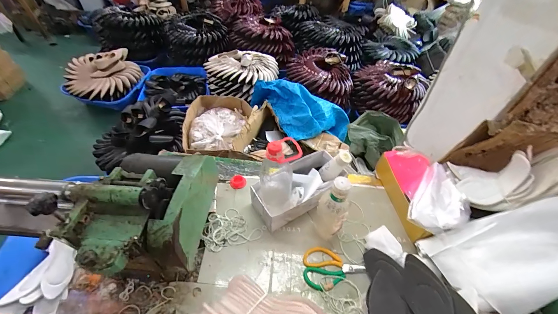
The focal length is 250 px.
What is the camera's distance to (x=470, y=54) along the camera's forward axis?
75.0cm

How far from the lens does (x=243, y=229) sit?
716 millimetres

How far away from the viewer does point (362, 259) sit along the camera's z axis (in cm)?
67.1

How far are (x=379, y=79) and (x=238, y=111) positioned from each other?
977mm

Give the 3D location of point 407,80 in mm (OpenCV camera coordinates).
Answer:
(882, -523, 1720)

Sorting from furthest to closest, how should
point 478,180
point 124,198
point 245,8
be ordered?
1. point 245,8
2. point 478,180
3. point 124,198

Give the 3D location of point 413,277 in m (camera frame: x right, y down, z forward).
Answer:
(0.309, 0.277, 0.573)

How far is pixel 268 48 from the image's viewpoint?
207.6 centimetres

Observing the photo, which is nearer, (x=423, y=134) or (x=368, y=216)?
(x=368, y=216)

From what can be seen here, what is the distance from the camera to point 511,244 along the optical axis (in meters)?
0.564

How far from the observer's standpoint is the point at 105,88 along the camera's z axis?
74.16 inches

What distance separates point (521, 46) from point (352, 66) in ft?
5.487

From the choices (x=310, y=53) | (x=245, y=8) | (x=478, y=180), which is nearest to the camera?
(x=478, y=180)

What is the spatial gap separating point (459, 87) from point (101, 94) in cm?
218.8

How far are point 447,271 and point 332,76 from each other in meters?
1.380

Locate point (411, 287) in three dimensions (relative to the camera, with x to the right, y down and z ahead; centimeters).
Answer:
(29.9, 29.4, 56.3)

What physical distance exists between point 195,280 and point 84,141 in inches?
68.46

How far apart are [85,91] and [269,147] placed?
6.594 ft

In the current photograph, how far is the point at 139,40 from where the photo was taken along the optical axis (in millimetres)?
2209

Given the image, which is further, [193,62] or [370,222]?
[193,62]

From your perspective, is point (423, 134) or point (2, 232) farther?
point (423, 134)

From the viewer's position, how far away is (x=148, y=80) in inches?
82.26

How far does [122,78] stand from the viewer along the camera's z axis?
2.008 meters
